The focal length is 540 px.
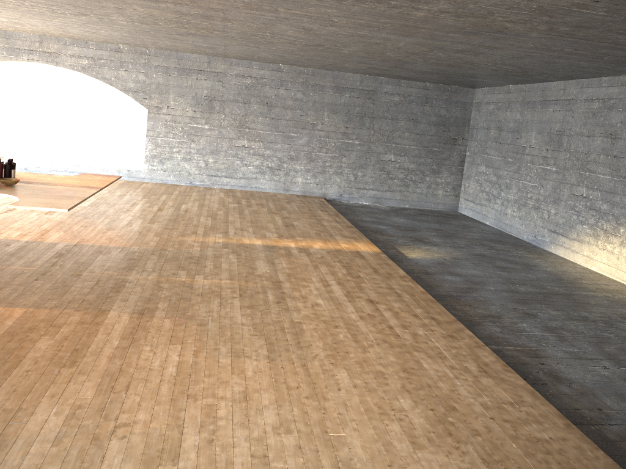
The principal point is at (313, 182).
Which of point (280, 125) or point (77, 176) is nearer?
point (77, 176)

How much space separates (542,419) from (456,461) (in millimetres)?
761

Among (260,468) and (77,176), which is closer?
(260,468)

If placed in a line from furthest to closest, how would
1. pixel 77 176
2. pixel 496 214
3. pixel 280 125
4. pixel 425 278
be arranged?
1. pixel 280 125
2. pixel 496 214
3. pixel 425 278
4. pixel 77 176

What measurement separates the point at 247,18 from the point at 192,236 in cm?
258

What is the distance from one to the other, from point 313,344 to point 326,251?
2.69 metres

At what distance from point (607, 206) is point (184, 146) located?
722 centimetres

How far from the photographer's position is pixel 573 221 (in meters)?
7.74

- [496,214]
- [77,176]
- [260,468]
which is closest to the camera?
[260,468]

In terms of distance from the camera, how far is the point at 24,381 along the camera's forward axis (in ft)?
9.27

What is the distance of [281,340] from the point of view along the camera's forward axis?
3.69 metres

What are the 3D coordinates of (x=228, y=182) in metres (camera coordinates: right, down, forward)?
(-1.67, 0.00, 10.62)

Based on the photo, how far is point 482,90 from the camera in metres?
10.9

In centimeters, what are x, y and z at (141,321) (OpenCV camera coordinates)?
(-119, 97, 376)

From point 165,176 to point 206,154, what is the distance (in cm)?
87

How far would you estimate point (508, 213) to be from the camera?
31.1ft

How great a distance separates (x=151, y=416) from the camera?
8.64ft

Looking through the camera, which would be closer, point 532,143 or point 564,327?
point 564,327

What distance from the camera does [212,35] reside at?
7.35m

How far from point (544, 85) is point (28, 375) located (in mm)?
8293

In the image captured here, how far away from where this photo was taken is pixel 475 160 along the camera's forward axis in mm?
10885

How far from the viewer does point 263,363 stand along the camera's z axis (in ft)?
10.9

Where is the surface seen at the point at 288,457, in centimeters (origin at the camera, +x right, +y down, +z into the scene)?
(-11, 124, 243)
